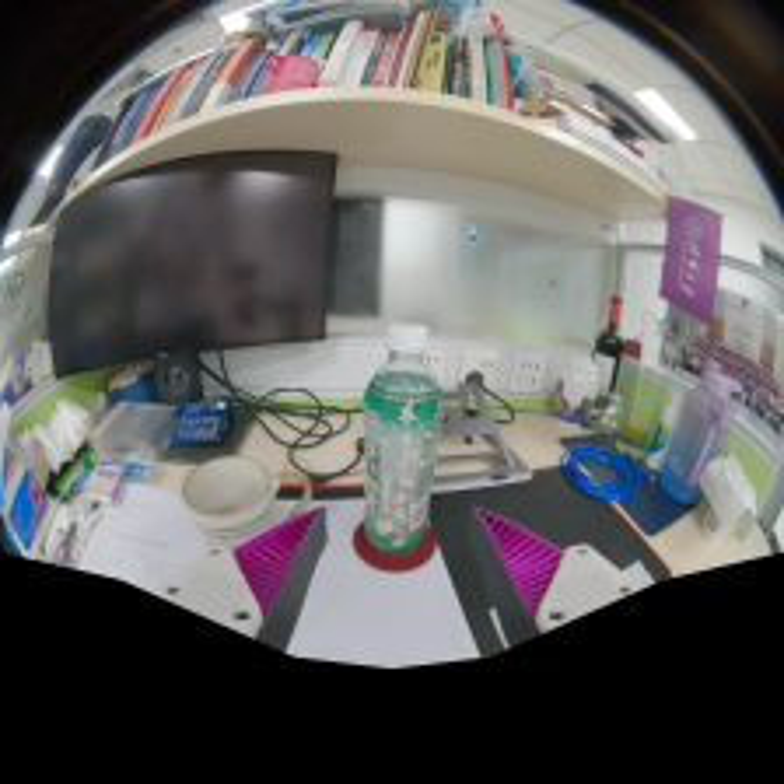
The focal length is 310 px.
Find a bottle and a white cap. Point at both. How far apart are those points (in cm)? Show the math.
Bottle: at (404, 400), depth ≈ 20.6 cm
White cap: at (411, 337), depth ≈ 20.8 cm
Difference across the image ≈ 4.3 cm
Depth difference = 20.8 - 20.6 = 0.2 cm
Distance = sqrt(difference across the image^2 + depth difference^2) = sqrt(4.3^2 + 0.2^2) = 4.3 cm
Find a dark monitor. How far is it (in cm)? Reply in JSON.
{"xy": [232, 250], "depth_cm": 36.8}
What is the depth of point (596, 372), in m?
0.507
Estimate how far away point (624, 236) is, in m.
0.493
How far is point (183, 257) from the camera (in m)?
0.335
